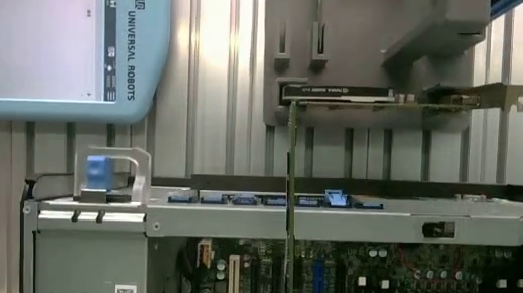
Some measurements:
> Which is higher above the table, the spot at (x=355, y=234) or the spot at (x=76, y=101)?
It's the spot at (x=355, y=234).
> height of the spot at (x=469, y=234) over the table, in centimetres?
It's 16.9 centimetres up.
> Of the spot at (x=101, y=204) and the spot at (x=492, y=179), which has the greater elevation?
The spot at (x=101, y=204) is higher.
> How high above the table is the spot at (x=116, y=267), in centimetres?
It's 16.4 centimetres up.
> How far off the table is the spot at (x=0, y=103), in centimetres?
It's 3.4 centimetres up.
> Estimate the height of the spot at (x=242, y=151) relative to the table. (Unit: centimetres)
It's 0.0 centimetres up.
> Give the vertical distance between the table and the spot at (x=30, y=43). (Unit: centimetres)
Its height is 2.9 centimetres.
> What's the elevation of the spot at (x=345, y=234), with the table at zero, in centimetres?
Its height is 17.0 centimetres.
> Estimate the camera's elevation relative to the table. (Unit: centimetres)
It's 40.0 centimetres up.
